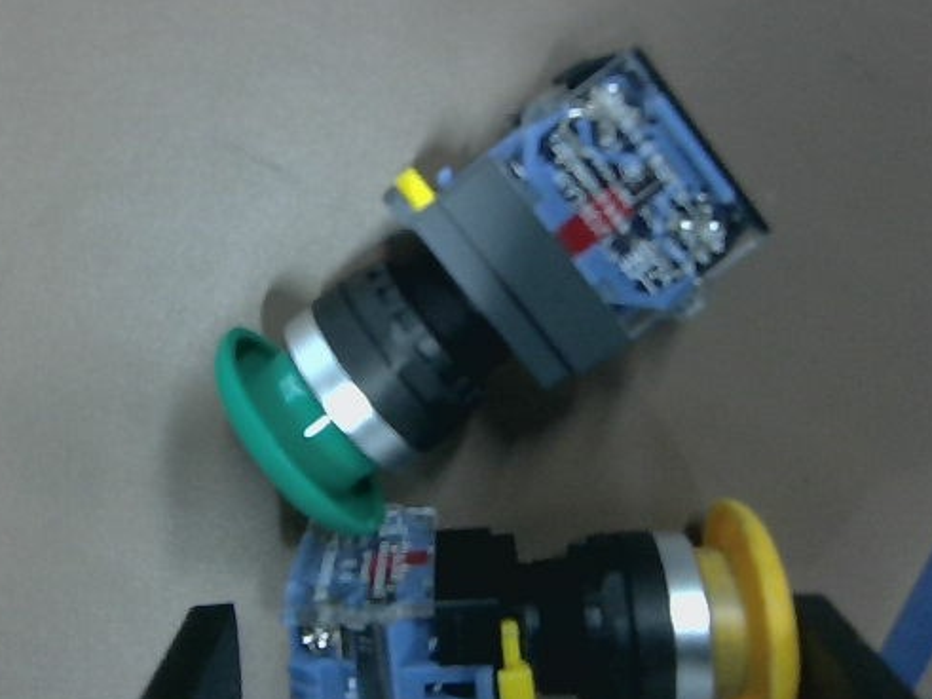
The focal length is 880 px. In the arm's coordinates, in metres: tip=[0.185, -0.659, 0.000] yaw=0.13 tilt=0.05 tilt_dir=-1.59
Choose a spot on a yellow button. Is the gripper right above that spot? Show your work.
Yellow button: pixel (560, 642)
Where the gripper would land: (500, 619)
Error right in the picture ≈ 0.007 m
Error up in the picture ≈ 0.010 m, after correcting for the viewing angle (in raw pixels, the point is below the landing spot)
Picture right, in the arm's axes = (cos(yaw), sin(yaw)) = (cos(0.13), sin(0.13)) = (0.992, 0.130)
Picture up, in the arm's axes = (-sin(yaw), cos(yaw)) = (-0.130, 0.992)
Move = error right * picture right + error up * picture up = 0.007 * (0.992, 0.130) + 0.010 * (-0.130, 0.992) = (0.006, 0.011) m
Target = tip + move = (0.185, -0.659) + (0.006, 0.011) = (0.191, -0.648) m
Distance to move = sqrt(0.006^2 + 0.011^2) = 0.013 m
Lined up (within 0.02 m)? 0.013 < 0.02, so yes
